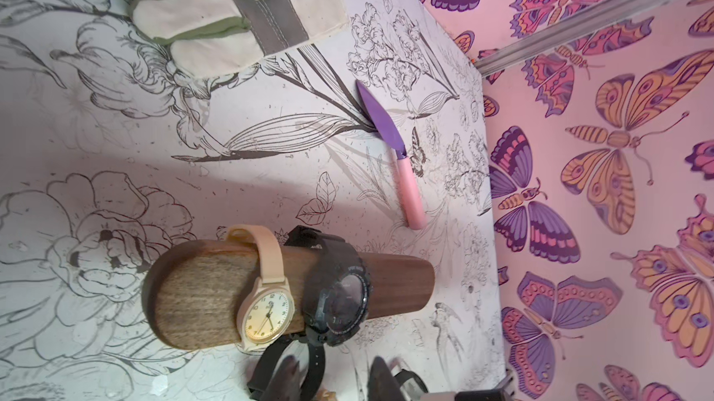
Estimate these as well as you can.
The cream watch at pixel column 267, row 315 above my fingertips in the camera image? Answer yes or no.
Yes.
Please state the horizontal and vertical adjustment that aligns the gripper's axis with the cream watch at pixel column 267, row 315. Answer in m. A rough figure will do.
Move 0.04 m to the left and 0.03 m down.
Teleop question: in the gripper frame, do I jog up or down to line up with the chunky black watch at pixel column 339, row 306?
It's down.
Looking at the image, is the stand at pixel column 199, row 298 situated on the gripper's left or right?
Left!
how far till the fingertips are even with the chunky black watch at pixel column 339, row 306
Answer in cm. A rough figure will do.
That'd be 7 cm.
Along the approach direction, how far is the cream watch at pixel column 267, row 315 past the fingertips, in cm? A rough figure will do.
5 cm ahead.
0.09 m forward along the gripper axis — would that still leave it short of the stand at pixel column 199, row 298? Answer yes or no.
No
